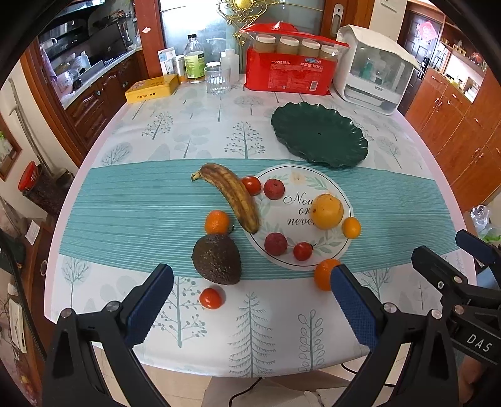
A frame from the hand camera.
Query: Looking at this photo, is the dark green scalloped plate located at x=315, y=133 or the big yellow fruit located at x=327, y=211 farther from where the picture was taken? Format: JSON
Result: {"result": "dark green scalloped plate"}
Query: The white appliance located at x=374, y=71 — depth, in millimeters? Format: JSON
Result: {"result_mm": 407}
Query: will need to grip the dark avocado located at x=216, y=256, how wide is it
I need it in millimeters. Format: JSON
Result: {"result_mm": 60}
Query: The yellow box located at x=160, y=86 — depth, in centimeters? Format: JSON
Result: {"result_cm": 48.4}
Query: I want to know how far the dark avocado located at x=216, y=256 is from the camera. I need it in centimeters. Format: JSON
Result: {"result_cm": 21.8}
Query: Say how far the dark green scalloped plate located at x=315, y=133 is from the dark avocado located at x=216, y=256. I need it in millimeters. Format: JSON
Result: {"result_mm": 365}
